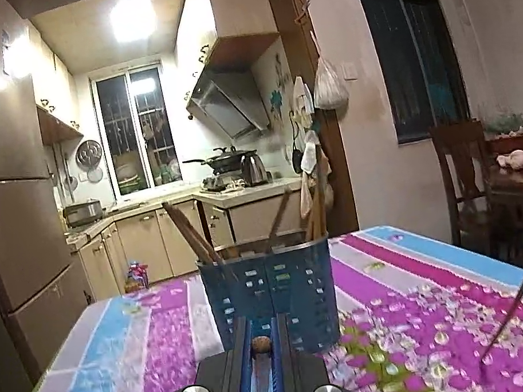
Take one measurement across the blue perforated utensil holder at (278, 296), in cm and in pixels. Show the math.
Actual size ~ 14.5 cm
Edge pixels: (213, 316), (335, 293)
Size in pixels = sqrt((335 - 213)**2 + (316 - 293)**2) = 124 px
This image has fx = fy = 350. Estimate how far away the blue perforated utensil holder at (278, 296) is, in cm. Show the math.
Distance = focal length * actual size / size in pixels = 350 * 14.5 / 124 = 40.9 cm
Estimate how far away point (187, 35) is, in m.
2.422
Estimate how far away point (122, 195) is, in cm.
352.7
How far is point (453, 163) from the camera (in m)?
1.882
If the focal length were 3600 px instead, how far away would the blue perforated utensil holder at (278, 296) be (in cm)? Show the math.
Distance = focal length * actual size / size in pixels = 3600 * 14.5 / 124 = 421.0 cm
